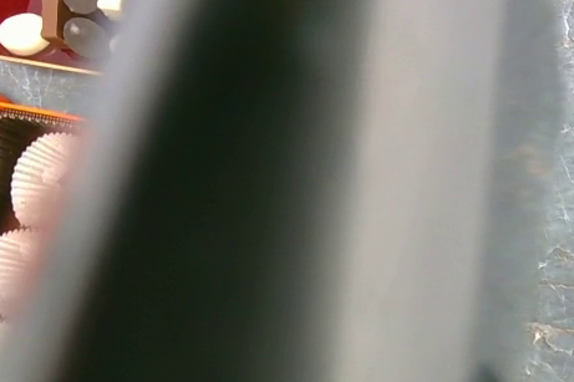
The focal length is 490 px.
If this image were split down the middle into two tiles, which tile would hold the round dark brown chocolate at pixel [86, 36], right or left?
Left.

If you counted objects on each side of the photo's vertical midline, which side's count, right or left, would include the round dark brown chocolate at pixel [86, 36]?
Left.

